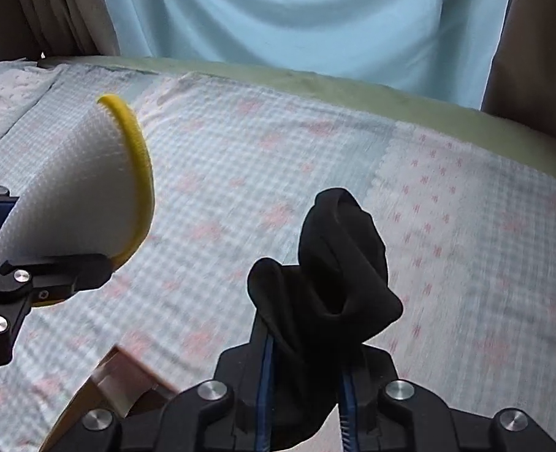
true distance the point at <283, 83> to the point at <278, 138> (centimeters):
18.2
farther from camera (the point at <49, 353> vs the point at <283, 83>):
point at <283, 83>
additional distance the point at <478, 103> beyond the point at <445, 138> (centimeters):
23.8
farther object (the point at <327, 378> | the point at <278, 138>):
point at <278, 138>
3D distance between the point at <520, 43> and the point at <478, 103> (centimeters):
31.9
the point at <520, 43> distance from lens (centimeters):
51.6
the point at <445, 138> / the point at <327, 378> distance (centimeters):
59.0
